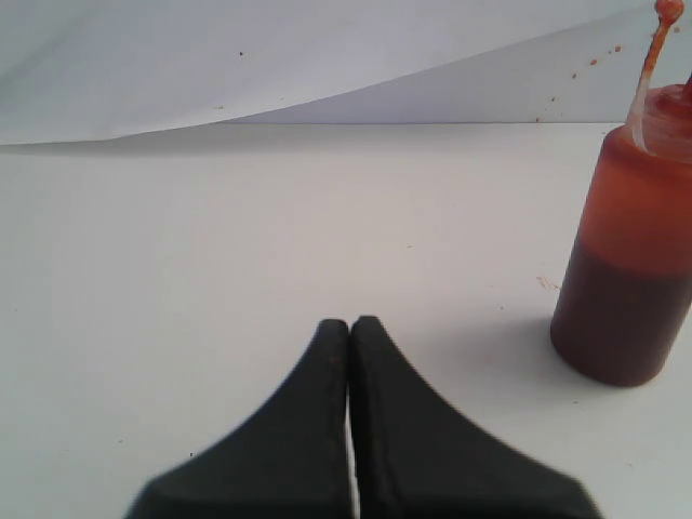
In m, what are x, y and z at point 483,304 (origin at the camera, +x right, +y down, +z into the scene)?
(0.103, 0.051, 0.392)

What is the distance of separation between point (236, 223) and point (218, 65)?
0.19 metres

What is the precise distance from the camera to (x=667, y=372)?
33.9 centimetres

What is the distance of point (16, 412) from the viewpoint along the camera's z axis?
320 millimetres

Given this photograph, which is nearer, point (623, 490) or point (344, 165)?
point (623, 490)

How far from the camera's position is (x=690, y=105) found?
10.12 inches

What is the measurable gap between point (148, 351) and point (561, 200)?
388 millimetres

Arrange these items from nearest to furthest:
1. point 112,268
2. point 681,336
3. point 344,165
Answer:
point 681,336 < point 112,268 < point 344,165

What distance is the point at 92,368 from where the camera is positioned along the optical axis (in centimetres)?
34.7

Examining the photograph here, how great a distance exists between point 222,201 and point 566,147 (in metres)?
0.39

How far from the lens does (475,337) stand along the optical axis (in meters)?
0.36

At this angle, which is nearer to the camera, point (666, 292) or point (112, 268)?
point (666, 292)

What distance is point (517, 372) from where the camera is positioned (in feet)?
1.12

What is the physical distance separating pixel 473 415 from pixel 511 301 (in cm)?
11.1

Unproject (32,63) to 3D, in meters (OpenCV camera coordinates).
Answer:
(-0.325, -0.180, 0.562)

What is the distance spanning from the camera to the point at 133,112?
59.0cm

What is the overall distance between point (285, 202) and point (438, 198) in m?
0.15

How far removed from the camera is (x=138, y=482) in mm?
283

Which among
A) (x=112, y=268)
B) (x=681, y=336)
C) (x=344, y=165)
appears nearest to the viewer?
(x=681, y=336)

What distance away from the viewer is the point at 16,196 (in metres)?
0.53

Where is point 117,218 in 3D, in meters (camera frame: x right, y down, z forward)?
(-0.209, -0.015, 0.493)

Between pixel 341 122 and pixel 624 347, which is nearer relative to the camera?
pixel 624 347

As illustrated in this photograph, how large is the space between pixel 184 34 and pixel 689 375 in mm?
521
